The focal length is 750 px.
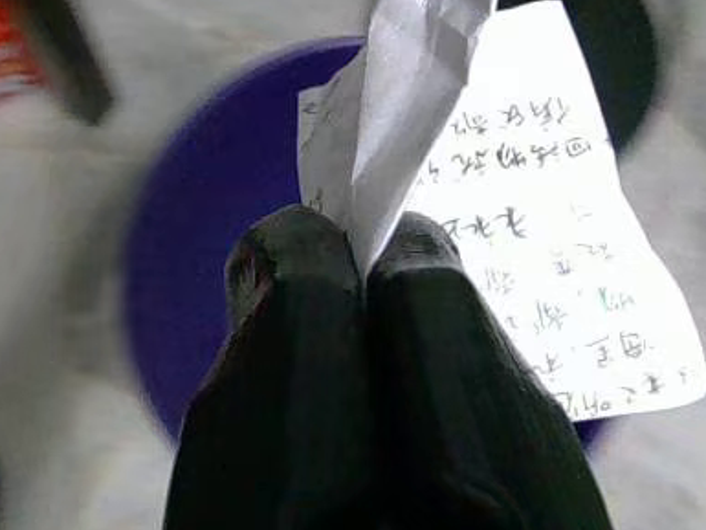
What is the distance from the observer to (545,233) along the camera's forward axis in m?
0.124

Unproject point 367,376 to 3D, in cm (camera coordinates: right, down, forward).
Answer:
(0.1, 1.0, 6.8)

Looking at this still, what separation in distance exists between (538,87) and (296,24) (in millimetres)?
656

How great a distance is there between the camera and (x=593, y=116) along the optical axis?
0.124 metres

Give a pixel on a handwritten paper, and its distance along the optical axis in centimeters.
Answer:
(521, 204), 12.4 centimeters

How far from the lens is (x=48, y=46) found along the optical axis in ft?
1.734

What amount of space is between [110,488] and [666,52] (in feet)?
2.267

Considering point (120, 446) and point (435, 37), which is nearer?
point (435, 37)

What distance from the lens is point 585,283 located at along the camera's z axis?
0.126m

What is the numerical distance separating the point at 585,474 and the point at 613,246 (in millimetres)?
67

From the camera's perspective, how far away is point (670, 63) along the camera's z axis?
79.4 cm

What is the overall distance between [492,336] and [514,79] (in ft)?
0.209

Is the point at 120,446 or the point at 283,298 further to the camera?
the point at 120,446

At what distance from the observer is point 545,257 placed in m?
0.124

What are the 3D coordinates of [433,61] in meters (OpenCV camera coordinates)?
(0.010, -0.025, 0.091)

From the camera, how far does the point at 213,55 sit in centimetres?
71.7

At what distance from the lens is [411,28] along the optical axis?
0.306 feet

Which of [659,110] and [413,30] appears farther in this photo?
[659,110]

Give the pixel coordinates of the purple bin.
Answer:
(209, 231)
